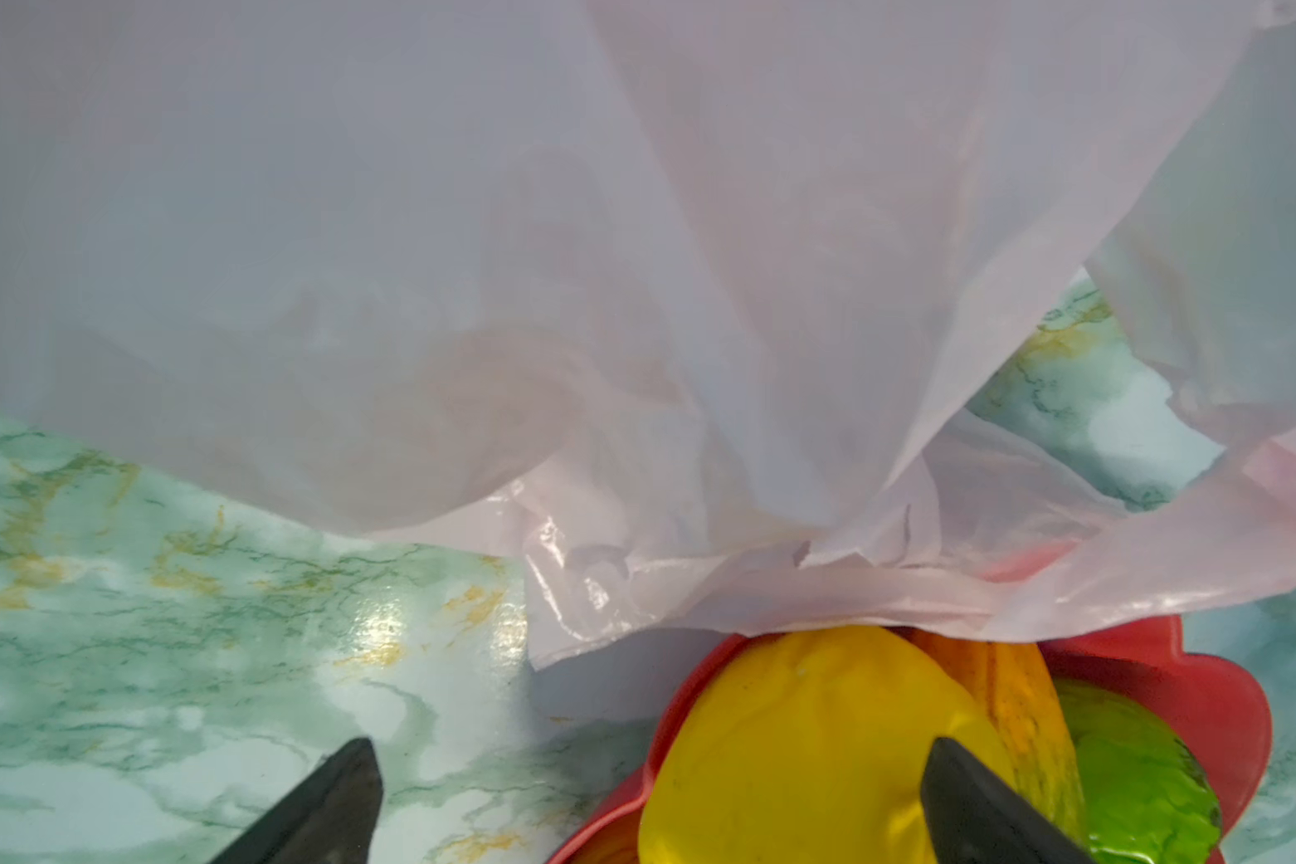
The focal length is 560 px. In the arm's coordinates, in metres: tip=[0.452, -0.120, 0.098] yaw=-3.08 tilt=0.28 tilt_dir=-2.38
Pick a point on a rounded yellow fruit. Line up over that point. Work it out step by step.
Rounded yellow fruit: pixel (791, 788)
Where the gripper would land: (581, 548)
Offset right in the image ≈ 0.031 m
Offset up in the image ≈ -0.016 m
Image right, in the arm's axes = (cos(yaw), sin(yaw)) = (cos(-3.08), sin(-3.08)) = (-0.998, -0.062)
Image up, in the arm's axes = (-sin(yaw), cos(yaw)) = (0.062, -0.998)
Move = offset right × image right + offset up × image up = 0.031 × (-0.998, -0.062) + (-0.016) × (0.062, -0.998) = (-0.032, 0.014) m
New position = tip + move = (0.452, -0.120) + (-0.032, 0.014) = (0.420, -0.106) m
Distance to move = √((-0.032)² + 0.014²) = 0.035 m
Lined up before moving (within 0.02 m)? 0.035 ≥ 0.02, so no
